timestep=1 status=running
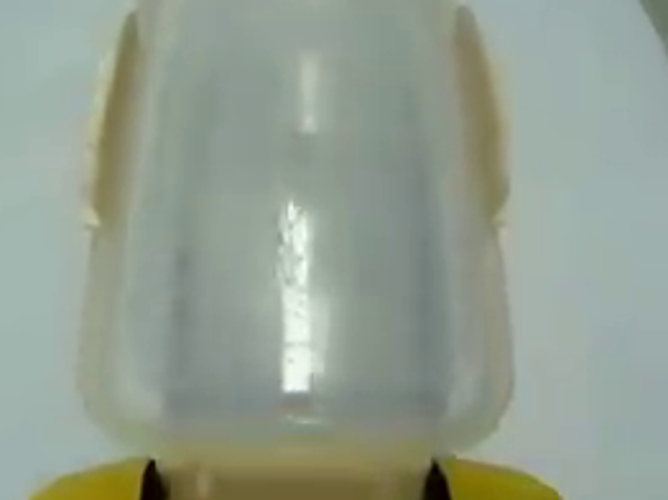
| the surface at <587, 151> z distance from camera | 0.25 m |
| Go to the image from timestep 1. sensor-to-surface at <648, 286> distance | 0.23 m |
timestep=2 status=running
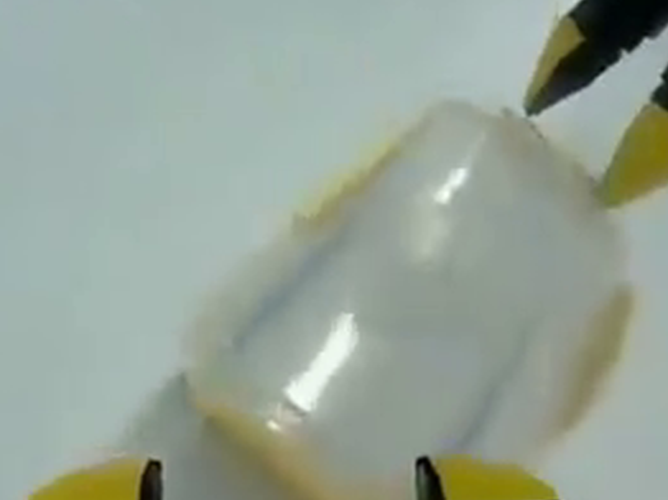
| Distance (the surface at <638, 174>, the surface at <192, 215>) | 0.19 m |
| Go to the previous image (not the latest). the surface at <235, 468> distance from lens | 0.11 m |
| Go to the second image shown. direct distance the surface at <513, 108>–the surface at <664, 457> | 0.26 m |
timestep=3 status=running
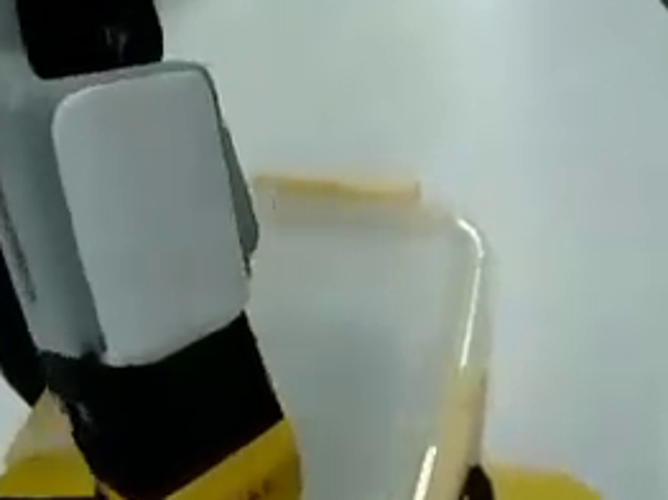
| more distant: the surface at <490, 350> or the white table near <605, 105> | The white table near <605, 105> |
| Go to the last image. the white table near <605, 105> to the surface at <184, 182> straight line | 0.28 m |
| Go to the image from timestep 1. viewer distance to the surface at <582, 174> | 0.25 m |
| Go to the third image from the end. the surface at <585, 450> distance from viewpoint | 0.21 m |
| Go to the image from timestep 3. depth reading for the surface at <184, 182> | 0.06 m |
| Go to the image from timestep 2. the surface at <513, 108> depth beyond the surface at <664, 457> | 0.12 m |
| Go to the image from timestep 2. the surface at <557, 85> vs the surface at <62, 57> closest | The surface at <557, 85> |
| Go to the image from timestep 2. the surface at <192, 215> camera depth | 0.24 m |
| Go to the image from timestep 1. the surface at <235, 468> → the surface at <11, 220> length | 0.19 m |
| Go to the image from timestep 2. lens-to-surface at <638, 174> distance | 0.18 m |
